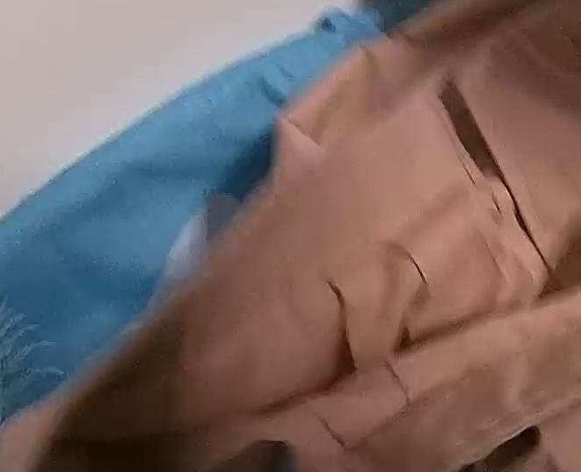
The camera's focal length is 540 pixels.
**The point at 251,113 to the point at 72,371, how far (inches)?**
about 6 in

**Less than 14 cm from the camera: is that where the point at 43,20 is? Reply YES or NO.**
NO

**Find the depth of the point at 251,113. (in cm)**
about 24 cm

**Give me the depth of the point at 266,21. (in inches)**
about 9 in

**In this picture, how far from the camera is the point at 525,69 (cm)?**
about 17 cm

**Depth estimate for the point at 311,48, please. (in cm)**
about 25 cm

